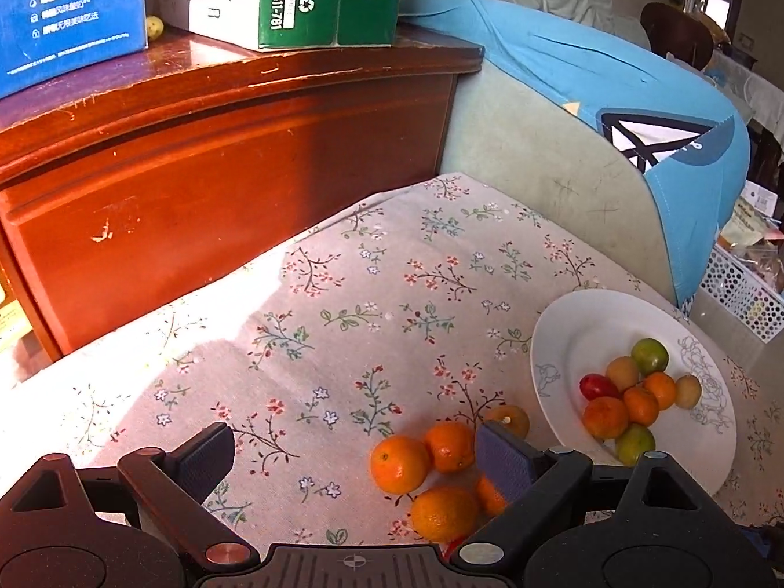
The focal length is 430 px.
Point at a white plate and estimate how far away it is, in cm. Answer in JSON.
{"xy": [582, 332], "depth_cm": 31.7}
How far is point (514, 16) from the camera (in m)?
0.342
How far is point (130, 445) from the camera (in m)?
0.227
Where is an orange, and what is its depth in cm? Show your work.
Location: (398, 463)
Edge pixels: (369, 465), (430, 465)
Size in pixels = 430 - 369 = 61 px
Real size ≈ 3.2 cm
Depth = focal length * real size / size in pixels = 430 * 3.2 / 61 = 22.6 cm
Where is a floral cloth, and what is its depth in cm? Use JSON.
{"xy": [395, 318], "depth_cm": 32.4}
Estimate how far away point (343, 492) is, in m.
0.228
